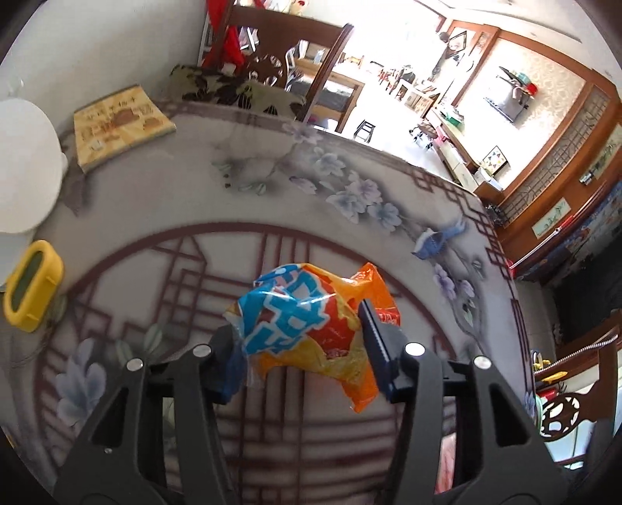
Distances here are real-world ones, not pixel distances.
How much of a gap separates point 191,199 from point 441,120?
3.60 m

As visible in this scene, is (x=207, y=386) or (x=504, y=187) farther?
(x=504, y=187)

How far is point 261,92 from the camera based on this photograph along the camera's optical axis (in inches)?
18.05

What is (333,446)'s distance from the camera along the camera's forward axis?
135 mm

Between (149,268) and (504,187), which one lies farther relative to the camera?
(504,187)

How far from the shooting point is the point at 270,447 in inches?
4.90

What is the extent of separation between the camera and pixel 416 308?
0.771 feet

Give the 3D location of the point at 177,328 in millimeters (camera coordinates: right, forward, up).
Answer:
(-101, 154, -64)

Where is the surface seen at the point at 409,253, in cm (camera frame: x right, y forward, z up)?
(12.4, 27.9, -1.2)

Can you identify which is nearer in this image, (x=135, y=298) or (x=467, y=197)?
(x=135, y=298)

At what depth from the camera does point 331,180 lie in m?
0.31

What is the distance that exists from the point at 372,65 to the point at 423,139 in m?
2.60

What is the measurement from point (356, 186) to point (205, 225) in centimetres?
20.5

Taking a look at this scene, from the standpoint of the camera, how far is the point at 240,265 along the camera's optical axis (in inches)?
7.95

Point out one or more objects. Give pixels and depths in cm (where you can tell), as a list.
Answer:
- wooden chair (275, 40): 52.3 cm
- crumpled orange-and-blue snack bag (311, 330): 10.0 cm
- patterned table (272, 202): 25.4 cm
- yellow book (121, 124): 24.3 cm
- yellow case (33, 286)

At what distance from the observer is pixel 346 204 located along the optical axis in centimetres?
29.0

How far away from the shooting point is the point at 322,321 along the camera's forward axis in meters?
0.10

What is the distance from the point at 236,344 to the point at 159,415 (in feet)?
0.14
